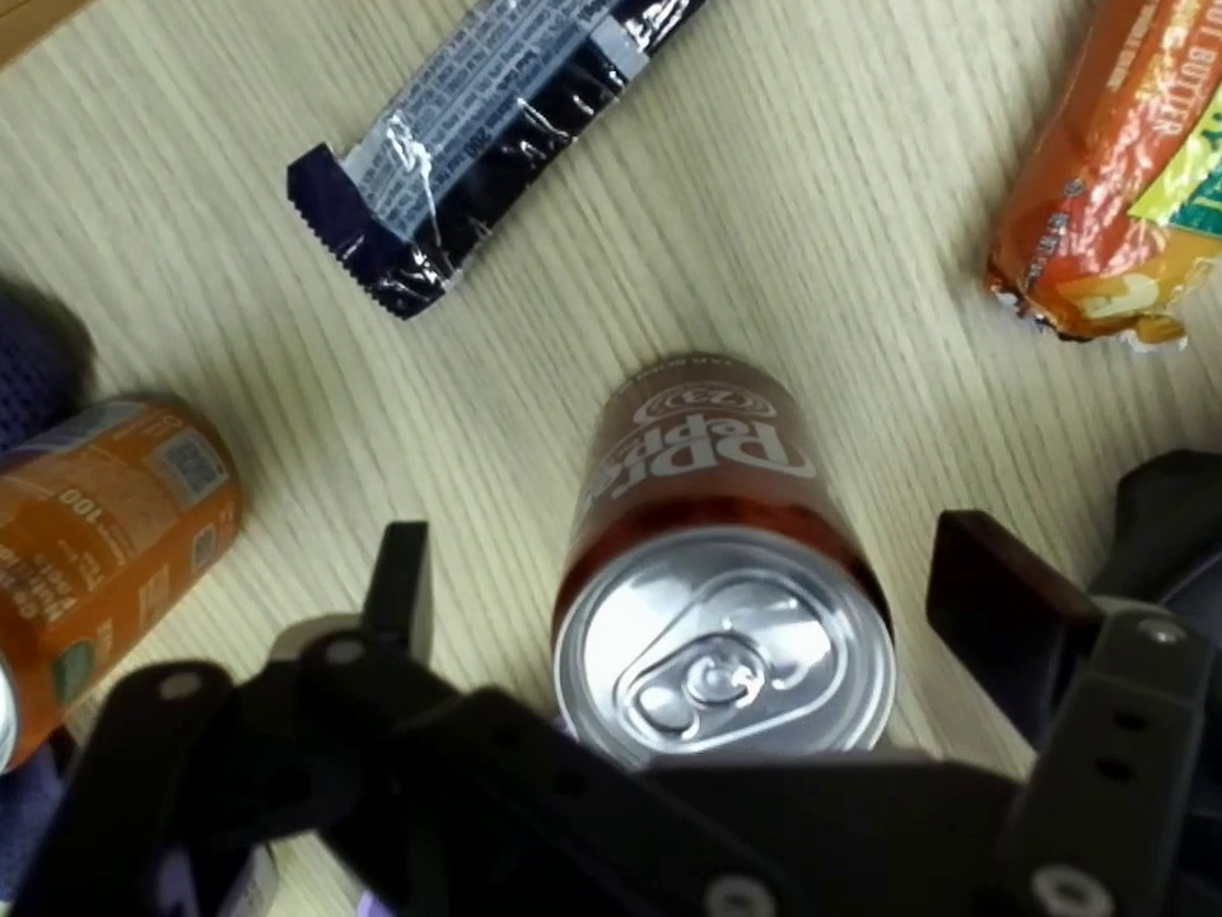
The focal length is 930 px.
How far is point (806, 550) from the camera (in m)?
0.14
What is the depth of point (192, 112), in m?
0.24
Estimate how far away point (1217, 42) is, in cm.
17.3
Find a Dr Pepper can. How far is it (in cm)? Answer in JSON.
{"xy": [721, 549], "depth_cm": 13.8}
